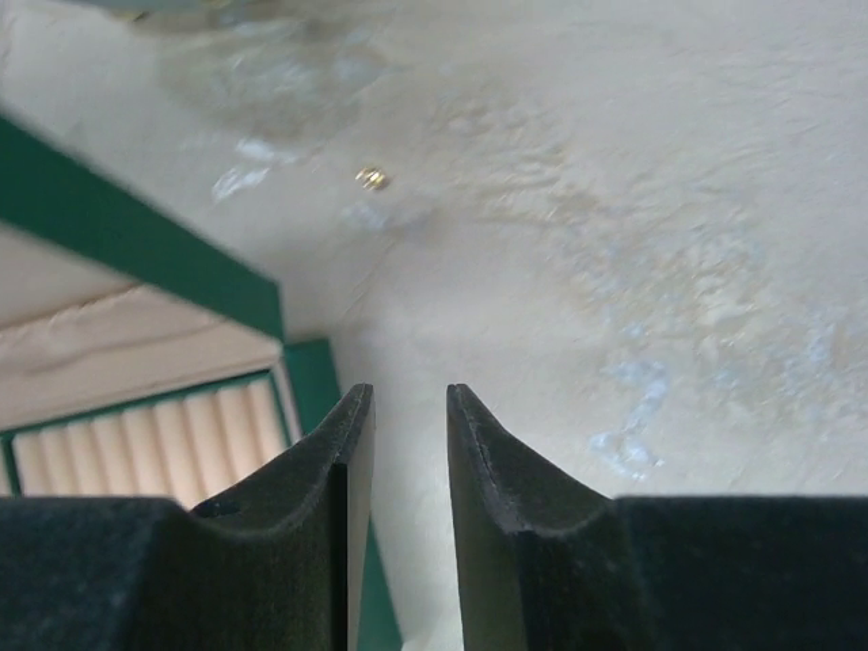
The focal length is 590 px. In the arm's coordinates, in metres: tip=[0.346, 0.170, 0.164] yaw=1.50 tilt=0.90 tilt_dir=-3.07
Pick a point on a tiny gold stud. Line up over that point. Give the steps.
Tiny gold stud: at (373, 179)
Where the gripper would land: (466, 362)
Offset right in the image ≈ -0.048 m
Offset up in the image ≈ 0.095 m
Image right, in the arm's axes = (cos(yaw), sin(yaw)) = (cos(1.50), sin(1.50)) = (0.071, 0.997)
Image up, in the arm's axes = (-sin(yaw), cos(yaw)) = (-0.997, 0.071)
Move = offset right × image right + offset up × image up = -0.048 × (0.071, 0.997) + 0.095 × (-0.997, 0.071) = (-0.098, -0.041) m
New position = tip + move = (0.346, 0.170) + (-0.098, -0.041) = (0.248, 0.129) m
Distance to move = √((-0.098)² + (-0.041)²) = 0.106 m
Lined up before moving (within 0.02 m)? 0.106 ≥ 0.02, so no
